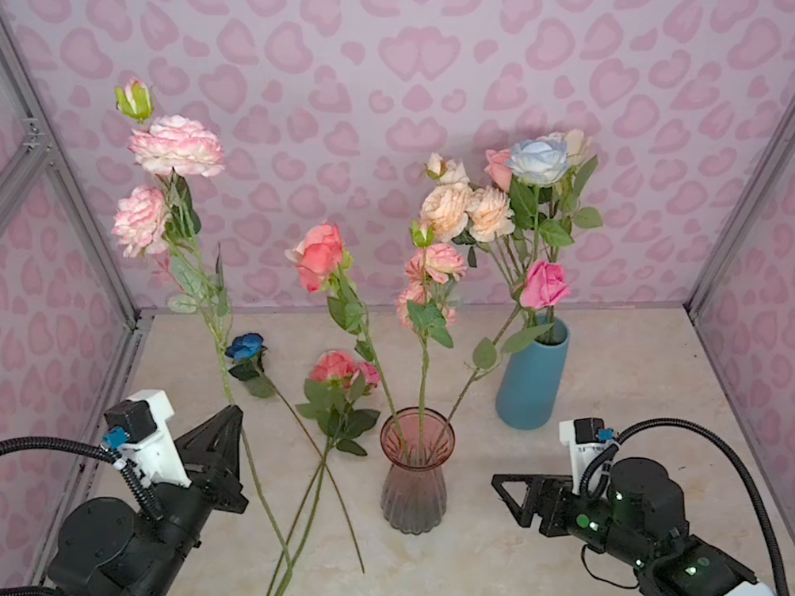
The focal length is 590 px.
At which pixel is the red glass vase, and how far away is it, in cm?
(418, 441), 82.8 cm
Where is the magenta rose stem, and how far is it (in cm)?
(543, 285), 64.9 cm
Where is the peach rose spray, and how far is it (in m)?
(454, 207), 0.733 m
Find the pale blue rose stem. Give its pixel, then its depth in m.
(539, 162), 0.731 m
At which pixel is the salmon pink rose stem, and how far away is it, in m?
(321, 257), 0.700 m
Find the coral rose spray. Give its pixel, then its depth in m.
(428, 309), 0.699 m
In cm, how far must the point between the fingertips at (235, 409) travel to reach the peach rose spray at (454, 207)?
35.9
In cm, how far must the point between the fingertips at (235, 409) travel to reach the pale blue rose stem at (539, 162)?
46.8
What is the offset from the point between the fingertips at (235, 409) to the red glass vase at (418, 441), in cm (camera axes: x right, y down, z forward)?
20.6, 6.2, 19.7
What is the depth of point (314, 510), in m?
0.95
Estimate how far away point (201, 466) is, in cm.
54.2
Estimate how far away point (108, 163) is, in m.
1.01
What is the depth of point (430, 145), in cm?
99.3
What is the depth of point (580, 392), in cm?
109.7
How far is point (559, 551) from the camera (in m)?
0.91
